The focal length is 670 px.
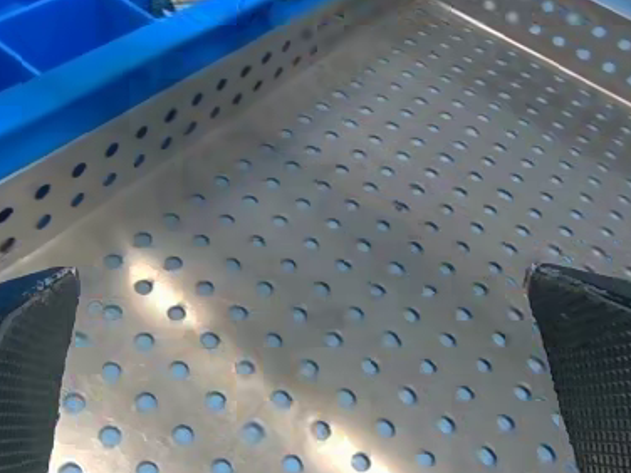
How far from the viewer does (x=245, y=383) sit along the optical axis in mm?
230

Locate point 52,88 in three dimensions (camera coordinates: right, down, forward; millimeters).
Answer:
(-86, -49, 207)

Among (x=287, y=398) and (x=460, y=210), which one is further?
(x=460, y=210)

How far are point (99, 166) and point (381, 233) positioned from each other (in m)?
0.124

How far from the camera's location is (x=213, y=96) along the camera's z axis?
0.935 feet

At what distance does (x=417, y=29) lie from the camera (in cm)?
41.1

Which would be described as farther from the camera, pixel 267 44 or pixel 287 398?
pixel 267 44

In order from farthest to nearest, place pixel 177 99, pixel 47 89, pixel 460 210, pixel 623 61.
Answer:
pixel 623 61 → pixel 460 210 → pixel 177 99 → pixel 47 89

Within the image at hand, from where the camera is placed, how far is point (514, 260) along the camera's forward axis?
0.309 meters

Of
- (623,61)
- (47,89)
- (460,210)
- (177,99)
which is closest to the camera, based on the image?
(47,89)

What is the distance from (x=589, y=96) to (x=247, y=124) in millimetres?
221

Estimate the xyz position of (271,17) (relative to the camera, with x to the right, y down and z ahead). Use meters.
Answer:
(-0.020, -0.098, 0.292)

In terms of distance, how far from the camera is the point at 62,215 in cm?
23.9

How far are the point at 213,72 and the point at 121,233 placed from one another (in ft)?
0.254

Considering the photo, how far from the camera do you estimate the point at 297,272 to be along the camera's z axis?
26.8 centimetres

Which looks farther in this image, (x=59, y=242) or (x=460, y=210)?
(x=460, y=210)

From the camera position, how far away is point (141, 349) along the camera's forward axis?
226mm

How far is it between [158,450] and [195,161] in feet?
0.427

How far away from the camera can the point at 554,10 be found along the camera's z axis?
410 millimetres

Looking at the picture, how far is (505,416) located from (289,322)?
8.6cm

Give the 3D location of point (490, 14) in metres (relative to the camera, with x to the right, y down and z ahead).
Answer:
(0.109, -0.140, 0.428)

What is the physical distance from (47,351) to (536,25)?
401 mm

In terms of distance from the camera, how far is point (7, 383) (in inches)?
2.80
